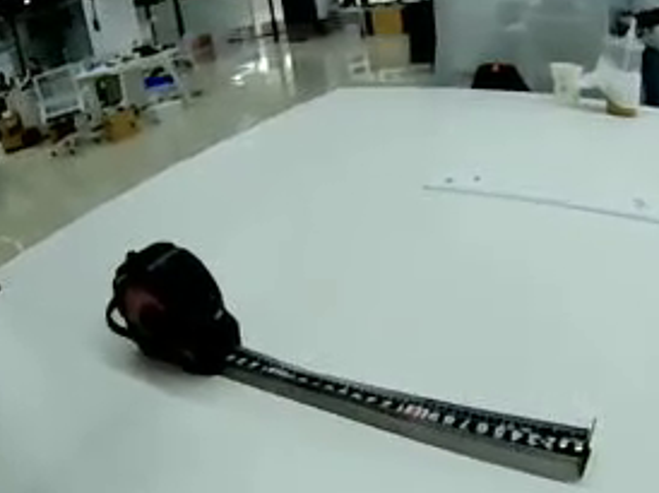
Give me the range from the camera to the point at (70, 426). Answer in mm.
311 millimetres

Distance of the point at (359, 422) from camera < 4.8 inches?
no

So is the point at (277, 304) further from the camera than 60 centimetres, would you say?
no

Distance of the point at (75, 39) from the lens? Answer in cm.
504.0 centimetres

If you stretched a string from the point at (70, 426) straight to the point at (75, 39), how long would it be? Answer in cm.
603.3 centimetres

